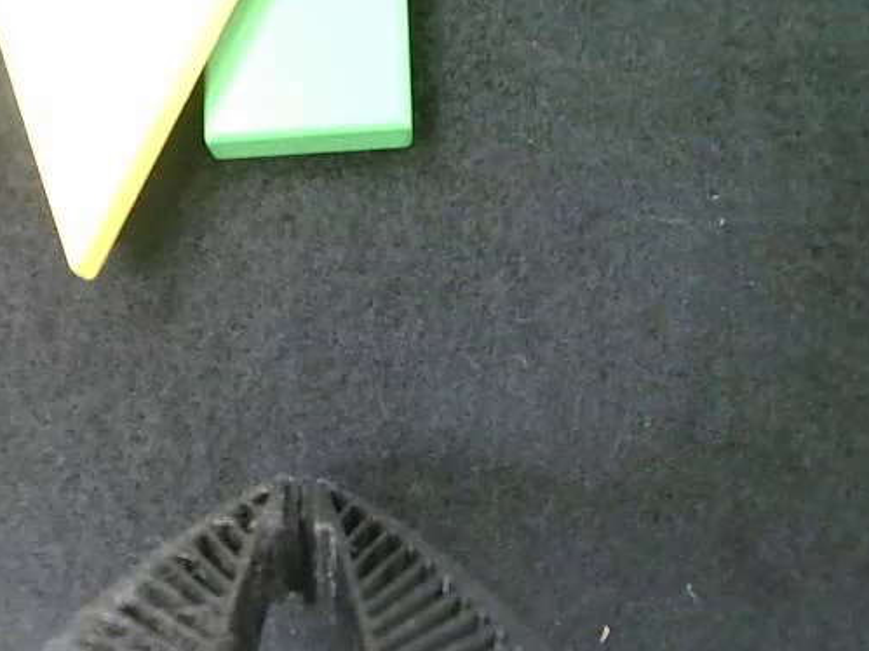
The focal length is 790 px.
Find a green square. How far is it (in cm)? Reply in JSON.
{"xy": [310, 63], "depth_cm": 14.1}
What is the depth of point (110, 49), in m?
0.140
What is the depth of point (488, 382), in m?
0.142
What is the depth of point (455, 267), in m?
0.144
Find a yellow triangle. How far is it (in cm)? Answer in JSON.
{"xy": [100, 89], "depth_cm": 13.9}
